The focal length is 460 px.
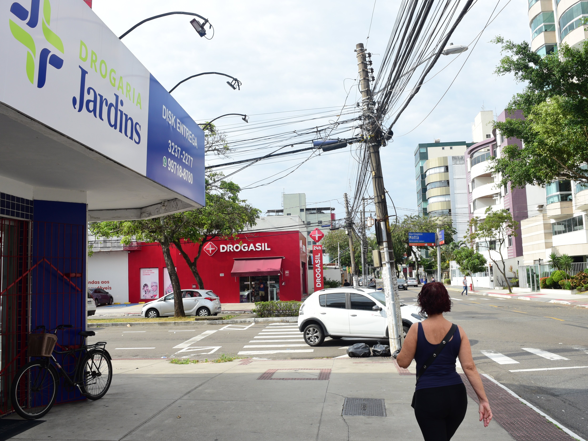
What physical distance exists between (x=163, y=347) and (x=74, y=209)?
28.2 feet

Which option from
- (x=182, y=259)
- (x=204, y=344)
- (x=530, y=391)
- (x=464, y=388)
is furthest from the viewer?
(x=182, y=259)

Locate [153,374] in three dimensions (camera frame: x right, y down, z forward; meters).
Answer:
(-2.81, 3.10, 9.33)

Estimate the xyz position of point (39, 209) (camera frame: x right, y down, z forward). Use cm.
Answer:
(-382, -17, 697)

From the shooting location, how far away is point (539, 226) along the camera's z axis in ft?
139

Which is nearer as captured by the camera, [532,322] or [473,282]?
[532,322]

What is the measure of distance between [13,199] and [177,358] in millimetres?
7324

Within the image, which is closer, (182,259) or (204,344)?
(204,344)

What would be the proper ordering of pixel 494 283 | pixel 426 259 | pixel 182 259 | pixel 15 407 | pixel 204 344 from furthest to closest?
pixel 426 259 > pixel 494 283 > pixel 182 259 > pixel 204 344 > pixel 15 407

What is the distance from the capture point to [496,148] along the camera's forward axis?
178ft

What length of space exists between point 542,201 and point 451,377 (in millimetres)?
50269

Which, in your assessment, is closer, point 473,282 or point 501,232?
point 501,232

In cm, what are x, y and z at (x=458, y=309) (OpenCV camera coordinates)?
(855, 463, 2404)

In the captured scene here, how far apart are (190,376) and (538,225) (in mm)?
41645

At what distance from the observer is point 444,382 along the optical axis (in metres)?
3.32

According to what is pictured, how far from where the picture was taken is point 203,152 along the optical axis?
8969mm

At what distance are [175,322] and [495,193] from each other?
4637 cm

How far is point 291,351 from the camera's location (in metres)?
12.9

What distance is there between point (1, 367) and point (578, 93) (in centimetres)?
1974

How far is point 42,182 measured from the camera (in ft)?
22.1

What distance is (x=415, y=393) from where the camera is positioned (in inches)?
134

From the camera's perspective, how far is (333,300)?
42.4ft

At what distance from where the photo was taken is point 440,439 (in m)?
3.26
